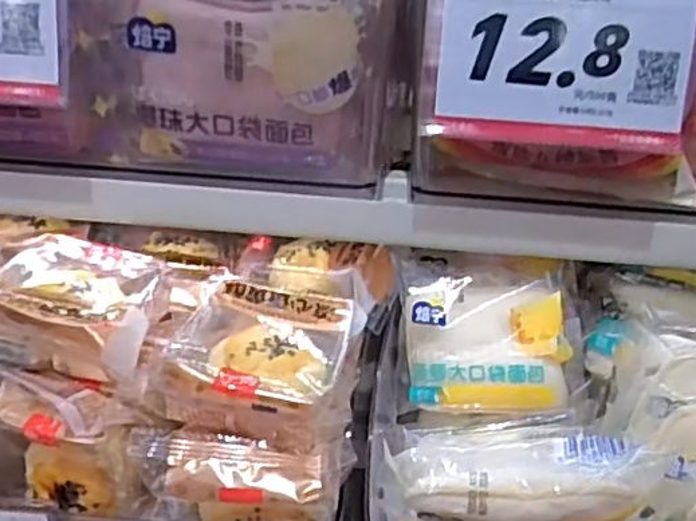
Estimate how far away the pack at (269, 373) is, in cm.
32.8
